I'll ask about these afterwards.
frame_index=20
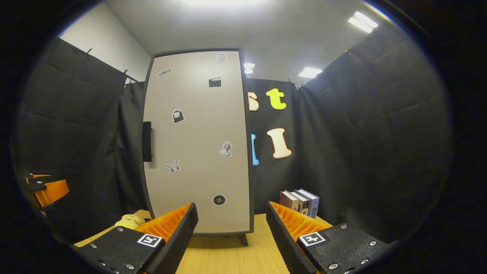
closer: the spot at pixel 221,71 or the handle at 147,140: The handle at 147,140
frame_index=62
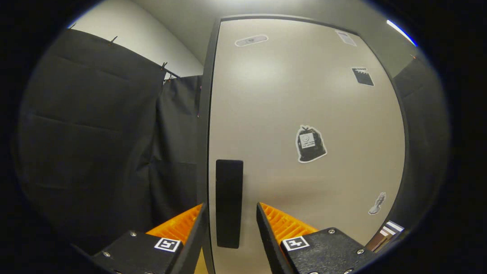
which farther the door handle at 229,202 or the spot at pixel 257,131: The spot at pixel 257,131
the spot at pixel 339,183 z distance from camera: 0.164 meters
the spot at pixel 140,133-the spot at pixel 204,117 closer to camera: The spot at pixel 204,117
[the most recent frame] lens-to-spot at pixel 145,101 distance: 0.902 meters
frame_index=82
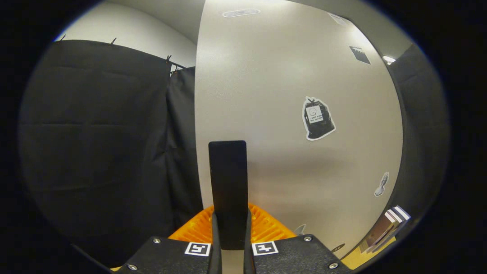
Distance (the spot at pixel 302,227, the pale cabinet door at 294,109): 0.182 meters
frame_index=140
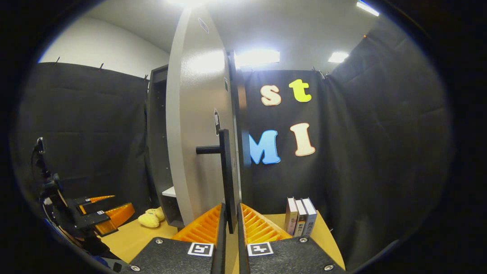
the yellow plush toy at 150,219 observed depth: 0.550 meters
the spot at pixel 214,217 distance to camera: 0.110 meters
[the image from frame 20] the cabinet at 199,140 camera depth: 0.447 meters
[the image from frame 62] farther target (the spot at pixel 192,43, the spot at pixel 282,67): The spot at pixel 192,43
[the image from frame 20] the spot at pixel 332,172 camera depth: 0.741 meters
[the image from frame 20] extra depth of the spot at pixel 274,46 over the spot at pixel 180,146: 1.717 meters
